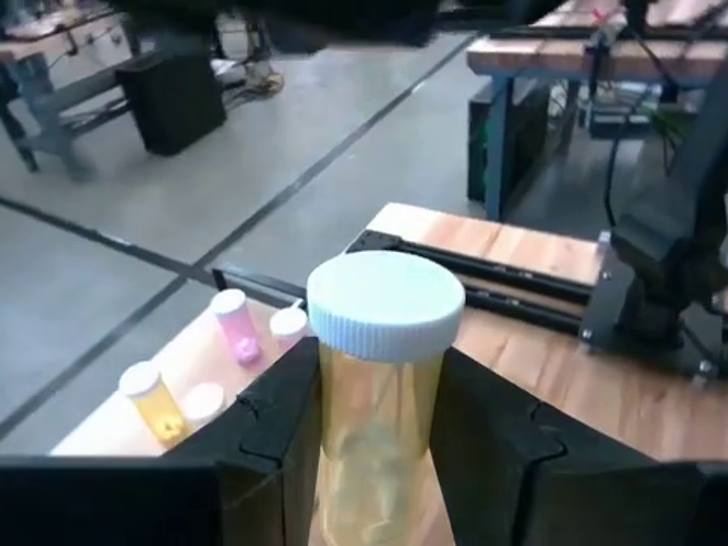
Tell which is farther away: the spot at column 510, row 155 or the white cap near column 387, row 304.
the spot at column 510, row 155
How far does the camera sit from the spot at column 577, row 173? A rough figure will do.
~240 cm
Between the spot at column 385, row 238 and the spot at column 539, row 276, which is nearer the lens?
the spot at column 539, row 276
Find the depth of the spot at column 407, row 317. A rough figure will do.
~8 cm
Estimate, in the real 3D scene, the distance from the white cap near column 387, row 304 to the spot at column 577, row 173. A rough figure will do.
~257 cm
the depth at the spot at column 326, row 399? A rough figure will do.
~9 cm
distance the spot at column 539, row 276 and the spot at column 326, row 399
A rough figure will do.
~58 cm
